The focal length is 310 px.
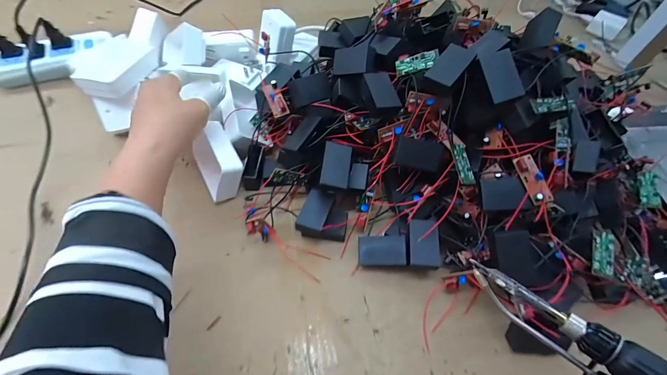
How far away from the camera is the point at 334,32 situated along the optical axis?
39.8cm

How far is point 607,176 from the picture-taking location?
351 millimetres

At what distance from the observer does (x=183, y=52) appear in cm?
42.8

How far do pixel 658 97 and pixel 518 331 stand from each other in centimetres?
56.6

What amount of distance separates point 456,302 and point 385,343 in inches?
3.24

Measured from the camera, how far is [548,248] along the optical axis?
0.281 m

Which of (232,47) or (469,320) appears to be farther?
(232,47)

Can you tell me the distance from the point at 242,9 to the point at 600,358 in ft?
2.398

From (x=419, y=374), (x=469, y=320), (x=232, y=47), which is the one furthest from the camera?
(x=232, y=47)

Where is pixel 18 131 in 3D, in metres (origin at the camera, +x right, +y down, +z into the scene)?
(-0.438, -0.078, 0.430)

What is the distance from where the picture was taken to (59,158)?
385 millimetres

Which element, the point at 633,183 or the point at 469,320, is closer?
the point at 469,320

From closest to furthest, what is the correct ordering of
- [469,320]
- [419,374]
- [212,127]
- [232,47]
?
[419,374]
[469,320]
[212,127]
[232,47]

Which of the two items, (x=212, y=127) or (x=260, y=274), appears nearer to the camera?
(x=260, y=274)

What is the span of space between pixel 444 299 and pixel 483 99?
20.0 centimetres

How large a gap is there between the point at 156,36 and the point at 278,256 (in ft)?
1.280

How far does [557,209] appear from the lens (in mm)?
272

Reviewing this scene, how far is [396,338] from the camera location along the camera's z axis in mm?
290

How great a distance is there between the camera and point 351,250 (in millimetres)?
334

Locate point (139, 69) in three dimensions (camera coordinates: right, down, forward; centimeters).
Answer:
(-25.0, -15.2, 39.9)

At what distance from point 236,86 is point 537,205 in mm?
364

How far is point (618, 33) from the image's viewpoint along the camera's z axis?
57.8cm

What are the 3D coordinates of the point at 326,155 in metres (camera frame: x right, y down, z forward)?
(-0.007, -0.033, 0.319)
